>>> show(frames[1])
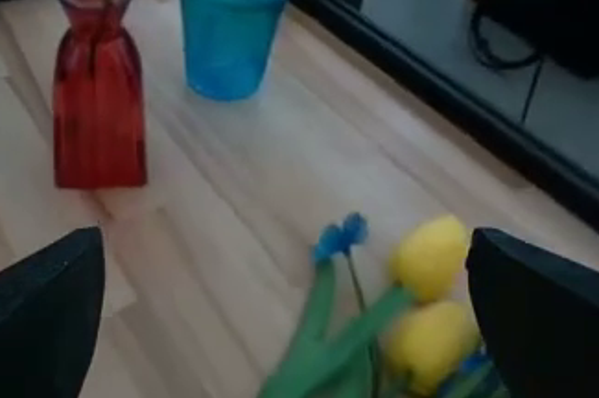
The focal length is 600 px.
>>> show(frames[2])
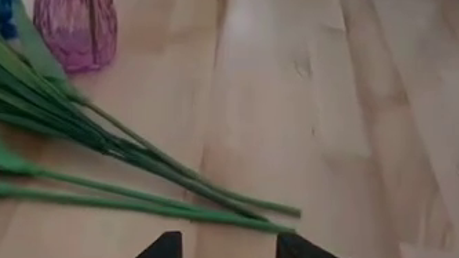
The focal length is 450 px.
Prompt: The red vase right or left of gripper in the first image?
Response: left

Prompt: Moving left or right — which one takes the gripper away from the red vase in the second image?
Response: right

